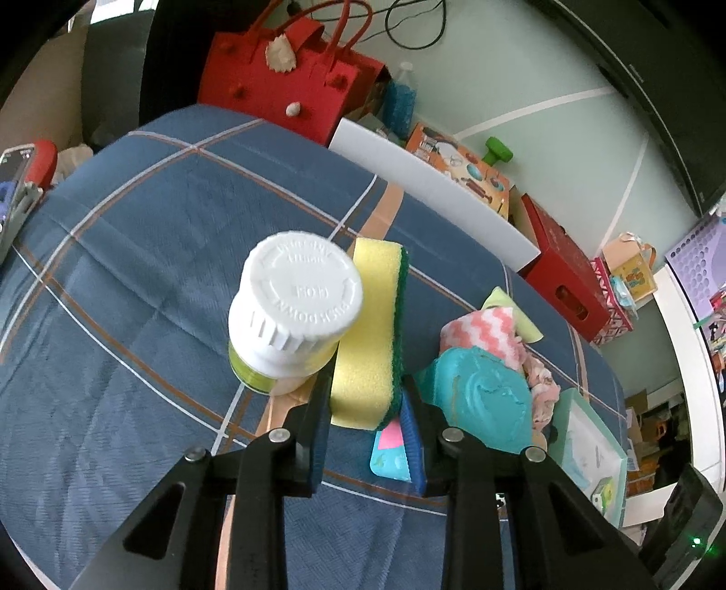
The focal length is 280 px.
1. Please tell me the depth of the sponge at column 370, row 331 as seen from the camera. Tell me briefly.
Estimated at 125 millimetres.
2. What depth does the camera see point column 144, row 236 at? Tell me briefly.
Somewhere near 169 millimetres.
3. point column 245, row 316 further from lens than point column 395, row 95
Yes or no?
no
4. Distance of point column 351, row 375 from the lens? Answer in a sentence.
Its depth is about 114 millimetres.
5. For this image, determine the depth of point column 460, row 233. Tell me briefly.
Close to 382 millimetres.
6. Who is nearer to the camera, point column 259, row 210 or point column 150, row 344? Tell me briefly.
Should be point column 150, row 344.
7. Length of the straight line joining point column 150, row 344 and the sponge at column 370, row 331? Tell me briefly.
About 146 millimetres apart.
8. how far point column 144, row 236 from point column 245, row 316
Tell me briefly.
Straight line: 162 millimetres.
